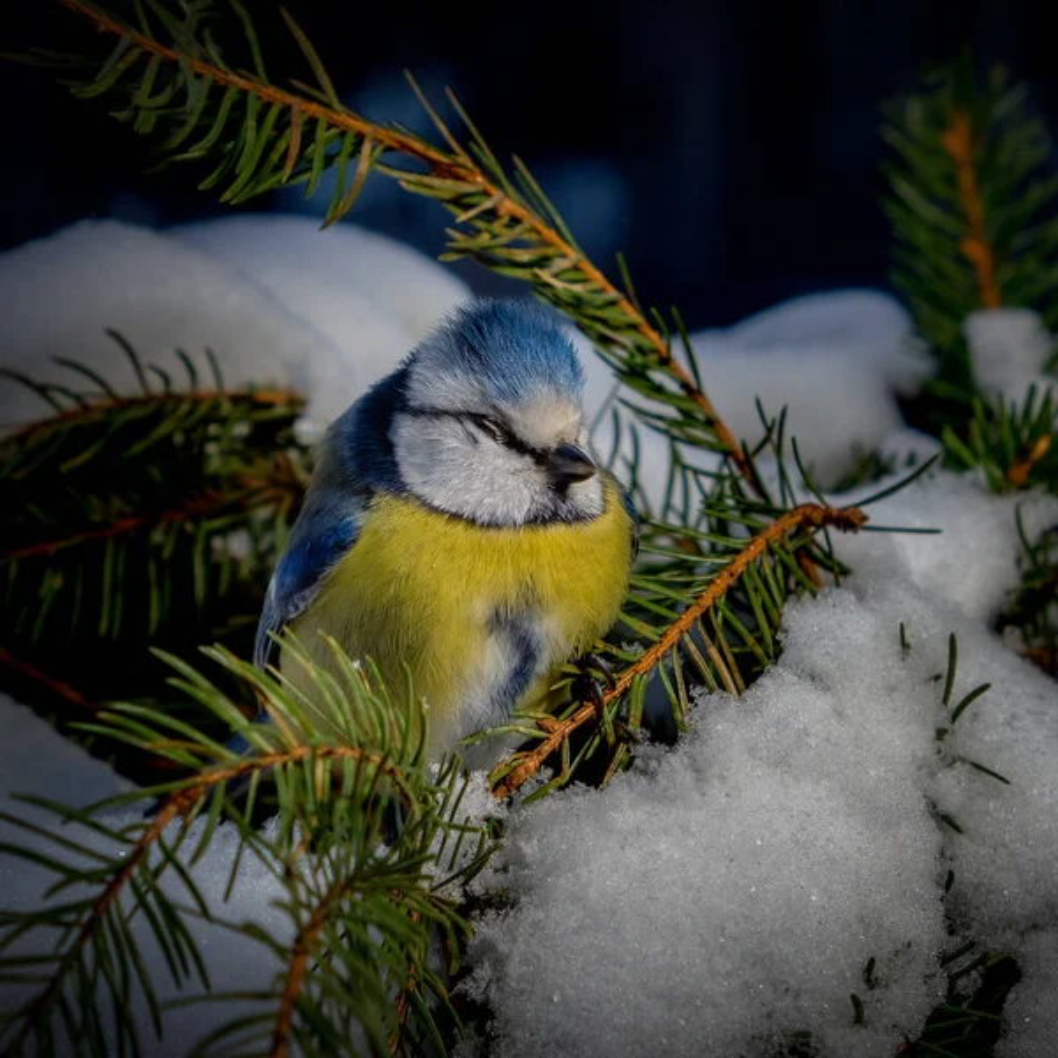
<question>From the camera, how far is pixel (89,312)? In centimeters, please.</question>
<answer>Roughly 29.3 centimeters.</answer>
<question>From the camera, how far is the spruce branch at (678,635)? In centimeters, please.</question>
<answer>Roughly 23.2 centimeters.</answer>
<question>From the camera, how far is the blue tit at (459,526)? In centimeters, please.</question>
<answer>Roughly 26.5 centimeters.</answer>
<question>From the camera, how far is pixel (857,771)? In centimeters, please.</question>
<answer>Roughly 21.8 centimeters.</answer>
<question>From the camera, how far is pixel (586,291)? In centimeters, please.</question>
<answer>Roughly 25.6 centimeters.</answer>
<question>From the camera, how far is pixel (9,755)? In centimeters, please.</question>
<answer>Roughly 25.8 centimeters.</answer>
